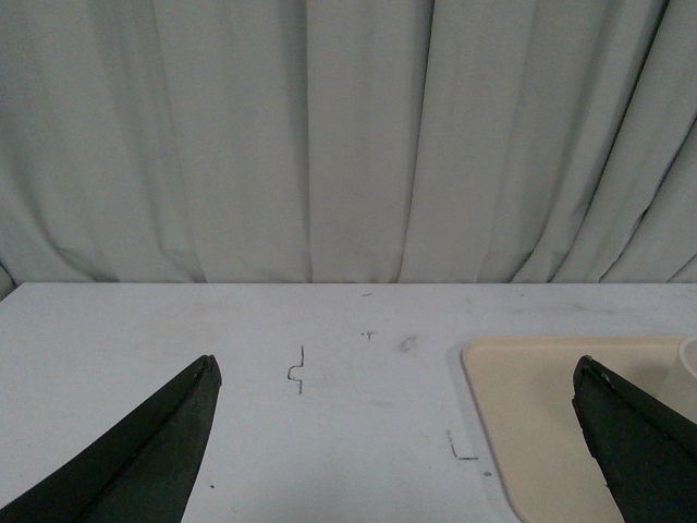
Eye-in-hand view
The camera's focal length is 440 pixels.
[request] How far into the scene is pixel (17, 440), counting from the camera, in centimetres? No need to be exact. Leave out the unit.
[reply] 38
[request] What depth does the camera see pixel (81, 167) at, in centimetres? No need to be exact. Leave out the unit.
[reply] 48
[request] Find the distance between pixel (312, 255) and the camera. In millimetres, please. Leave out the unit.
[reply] 566
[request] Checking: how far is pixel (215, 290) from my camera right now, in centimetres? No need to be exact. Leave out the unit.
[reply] 58
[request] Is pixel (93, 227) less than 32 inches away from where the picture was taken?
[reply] yes
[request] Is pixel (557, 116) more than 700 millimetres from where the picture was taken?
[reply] no
